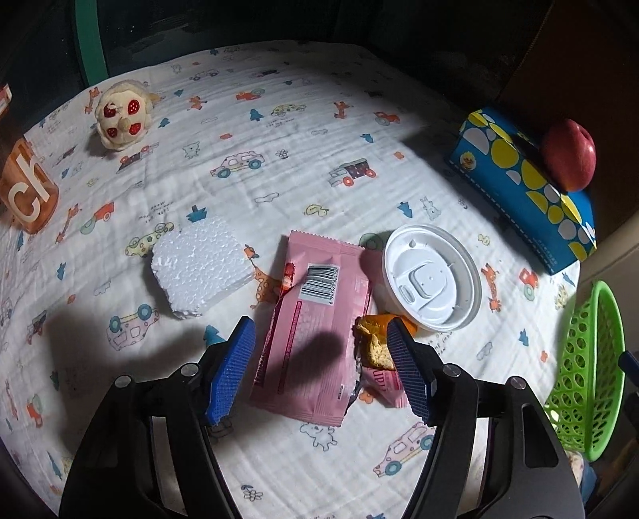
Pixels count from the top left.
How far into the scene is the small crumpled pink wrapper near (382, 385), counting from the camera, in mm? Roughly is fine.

140

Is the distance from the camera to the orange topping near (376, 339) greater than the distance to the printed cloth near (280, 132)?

No.

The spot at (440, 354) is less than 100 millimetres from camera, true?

No.

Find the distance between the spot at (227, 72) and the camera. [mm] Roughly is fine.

322

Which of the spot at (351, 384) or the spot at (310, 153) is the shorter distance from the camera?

spot at (351, 384)

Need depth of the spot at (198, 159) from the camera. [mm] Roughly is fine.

217

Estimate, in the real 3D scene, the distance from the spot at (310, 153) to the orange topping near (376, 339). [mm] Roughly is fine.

191

